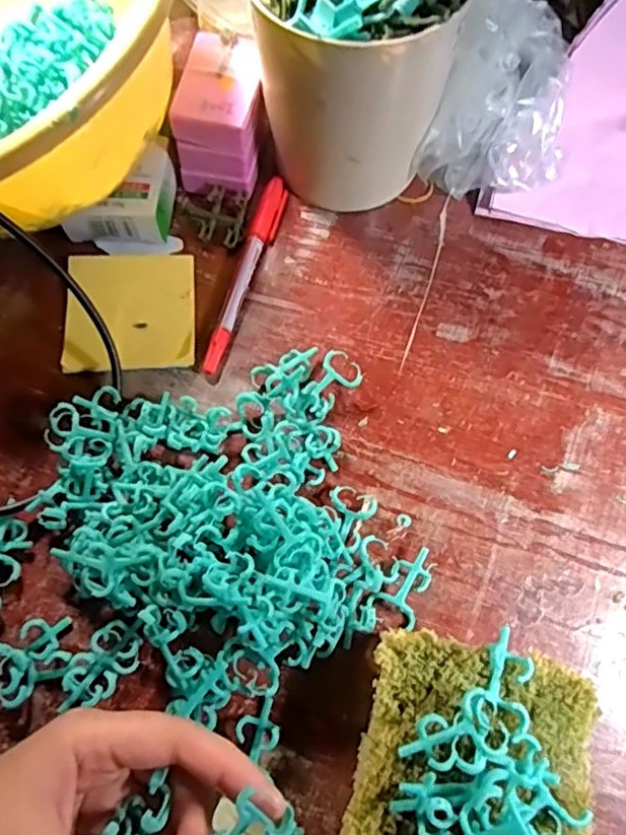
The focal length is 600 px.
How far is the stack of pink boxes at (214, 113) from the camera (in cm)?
36.8
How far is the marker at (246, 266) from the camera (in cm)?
36.0
